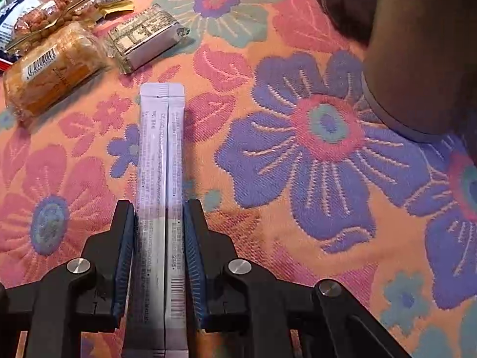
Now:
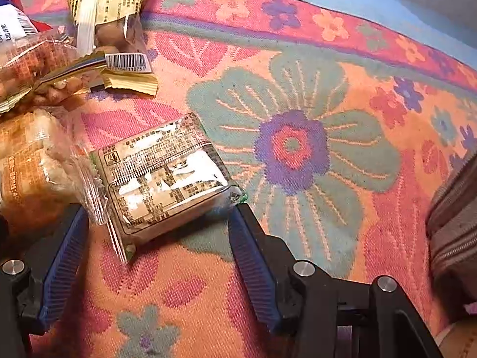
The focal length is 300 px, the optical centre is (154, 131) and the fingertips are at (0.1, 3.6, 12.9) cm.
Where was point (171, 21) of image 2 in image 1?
out of view
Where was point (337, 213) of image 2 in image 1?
[249, 17]
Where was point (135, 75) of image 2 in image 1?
[119, 3]
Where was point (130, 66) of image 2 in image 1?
out of view
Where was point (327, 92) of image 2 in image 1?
out of view
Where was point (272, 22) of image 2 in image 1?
out of view
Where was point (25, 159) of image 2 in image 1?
[67, 39]
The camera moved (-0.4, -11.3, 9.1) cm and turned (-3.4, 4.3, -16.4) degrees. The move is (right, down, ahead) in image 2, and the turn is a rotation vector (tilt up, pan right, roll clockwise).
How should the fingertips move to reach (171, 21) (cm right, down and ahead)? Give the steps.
Same point in image 1: out of view, so can't triangulate
Estimated depth ≈ 19.0 cm
Right of the camera ≈ 1.1 cm
Down from the camera ≈ -7.4 cm
Offset = (right, down, depth) - fingertips = (1.1, -7.4, 19.0) - (0.1, 3.6, 12.9) = (1.0, -11.0, 6.1) cm
Between the fingers? no
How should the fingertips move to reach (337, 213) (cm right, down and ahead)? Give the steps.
Same point in image 1: (249, 17)
Lens distortion: too large to triangulate
Estimated depth ≈ 11.4 cm
Right of the camera ≈ 8.3 cm
Down from the camera ≈ 3.7 cm
Offset = (right, down, depth) - fingertips = (8.3, 3.7, 11.4) - (0.1, 3.6, 12.9) = (8.2, 0.1, -1.5) cm
Between the fingers? no
